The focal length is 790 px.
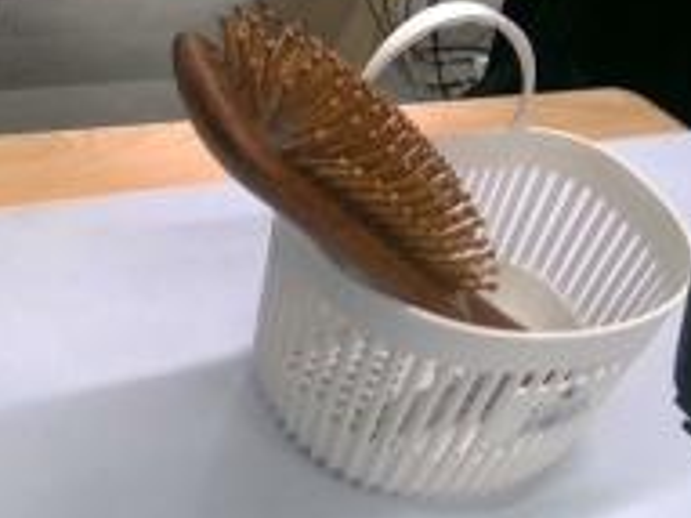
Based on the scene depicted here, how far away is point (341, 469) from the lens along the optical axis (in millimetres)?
313

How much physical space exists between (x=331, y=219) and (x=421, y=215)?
33 millimetres

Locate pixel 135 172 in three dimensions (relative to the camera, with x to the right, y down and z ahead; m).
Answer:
(-0.126, -0.052, 0.457)

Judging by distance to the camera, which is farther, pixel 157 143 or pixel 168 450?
pixel 157 143

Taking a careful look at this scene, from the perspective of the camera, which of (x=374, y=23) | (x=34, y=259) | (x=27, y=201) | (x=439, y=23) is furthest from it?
(x=374, y=23)

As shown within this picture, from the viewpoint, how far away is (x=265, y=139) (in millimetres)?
204

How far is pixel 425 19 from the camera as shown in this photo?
0.949 feet

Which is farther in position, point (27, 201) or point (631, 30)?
point (631, 30)

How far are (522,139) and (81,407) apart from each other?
0.221 meters

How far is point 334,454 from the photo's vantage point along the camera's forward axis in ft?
1.004

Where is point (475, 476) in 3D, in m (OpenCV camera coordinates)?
(0.047, 0.081, 0.310)

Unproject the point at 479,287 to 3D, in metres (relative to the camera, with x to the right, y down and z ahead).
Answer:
(0.042, 0.009, 0.264)

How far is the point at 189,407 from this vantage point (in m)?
0.322

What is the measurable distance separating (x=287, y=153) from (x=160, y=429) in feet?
0.502

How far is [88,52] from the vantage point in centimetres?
172.7

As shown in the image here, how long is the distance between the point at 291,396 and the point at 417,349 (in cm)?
7.1

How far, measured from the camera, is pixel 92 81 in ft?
5.368

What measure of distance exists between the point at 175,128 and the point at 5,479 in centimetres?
28.6

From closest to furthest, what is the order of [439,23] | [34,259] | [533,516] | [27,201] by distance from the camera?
[439,23], [533,516], [34,259], [27,201]

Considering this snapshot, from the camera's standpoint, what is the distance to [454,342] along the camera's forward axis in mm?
252

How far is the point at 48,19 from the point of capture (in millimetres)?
1791

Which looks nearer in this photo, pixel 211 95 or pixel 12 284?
pixel 211 95

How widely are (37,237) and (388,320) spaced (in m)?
0.206
